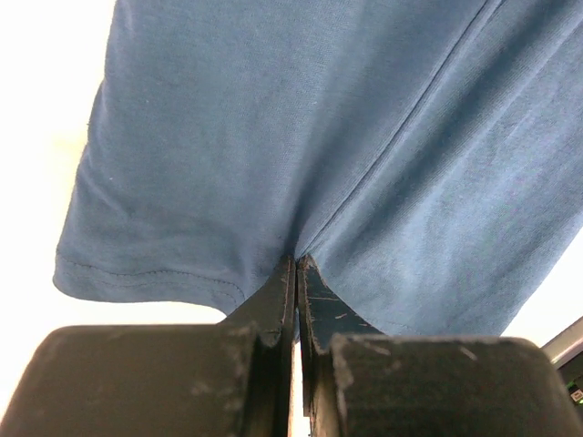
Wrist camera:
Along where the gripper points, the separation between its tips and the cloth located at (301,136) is 2 cm.
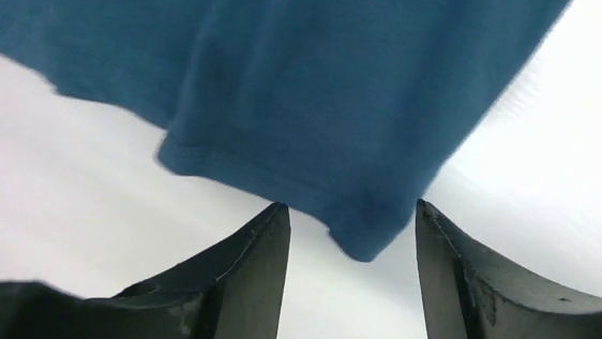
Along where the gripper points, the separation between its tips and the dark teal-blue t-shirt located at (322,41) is 6 cm.
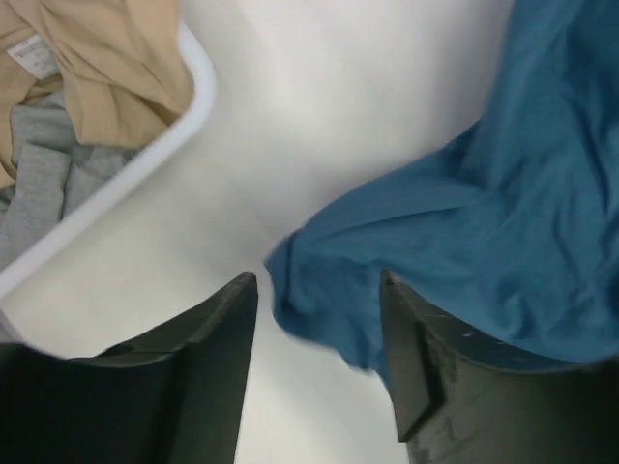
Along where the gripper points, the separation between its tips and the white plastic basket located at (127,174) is 10 cm.
